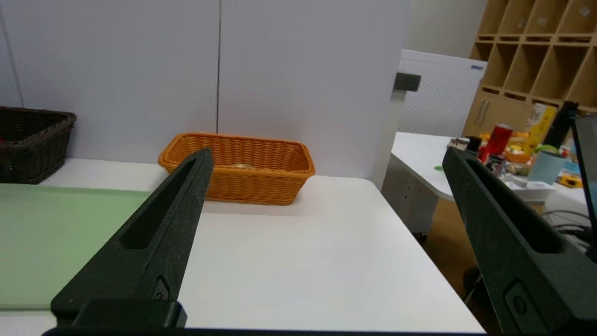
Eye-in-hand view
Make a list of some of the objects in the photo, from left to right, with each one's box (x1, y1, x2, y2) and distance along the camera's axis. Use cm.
- dark brown wicker basket: [0, 107, 76, 184]; 51.9 cm
- green cutting board: [0, 184, 151, 309]; 44.3 cm
- orange wicker basket: [158, 133, 315, 205]; 55.0 cm
- white pegboard: [397, 50, 486, 136]; 154.2 cm
- red can: [481, 124, 513, 164]; 99.5 cm
- light blue cup: [528, 151, 567, 185]; 90.8 cm

